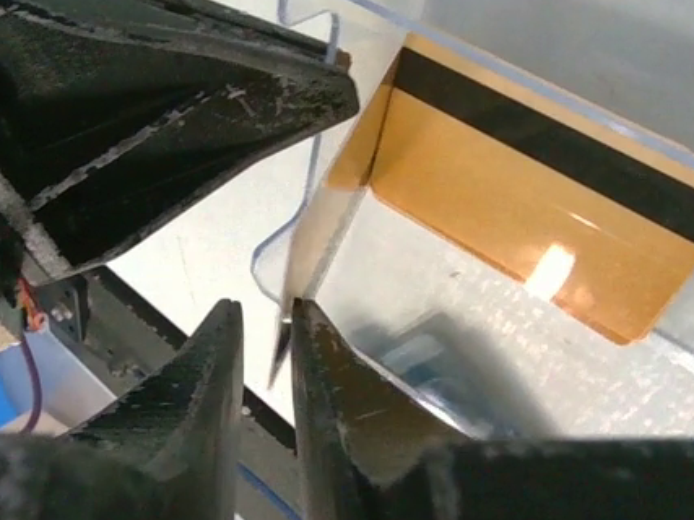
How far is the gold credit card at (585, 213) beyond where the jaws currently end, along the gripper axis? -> 0.029 metres.
